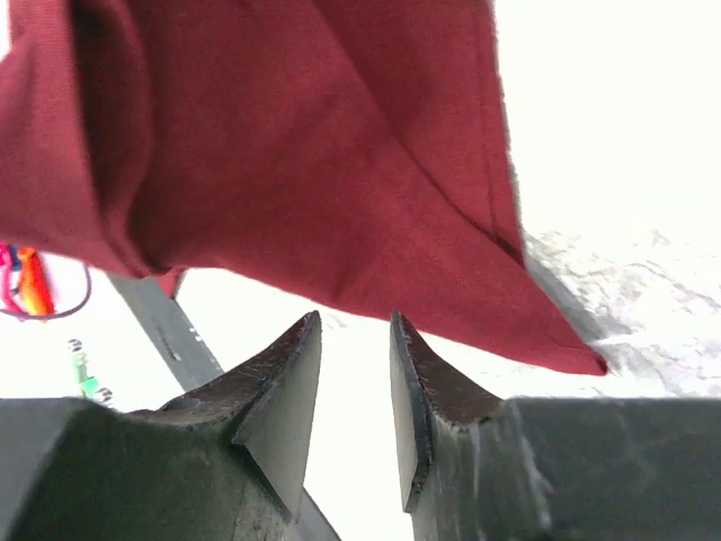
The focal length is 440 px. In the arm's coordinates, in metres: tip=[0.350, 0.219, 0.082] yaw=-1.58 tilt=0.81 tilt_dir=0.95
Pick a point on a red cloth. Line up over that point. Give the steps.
Red cloth: at (346, 203)
Where the gripper would land: (448, 265)
Offset right in the image ≈ -0.050 m
Offset up in the image ≈ 0.020 m
Image right, in the arm's axes = (cos(yaw), sin(yaw)) = (cos(-1.58), sin(-1.58)) = (-0.009, -1.000)
Image up, in the arm's axes = (-sin(yaw), cos(yaw)) = (1.000, -0.009)
Move = offset right × image right + offset up × image up = -0.050 × (-0.009, -1.000) + 0.020 × (1.000, -0.009) = (0.020, 0.050) m
Target = tip + move = (0.350, 0.219) + (0.020, 0.050) = (0.370, 0.269) m
Distance to move = √(0.020² + 0.050²) = 0.054 m
Lined up before moving (within 0.02 m)? 0.054 ≥ 0.02, so no
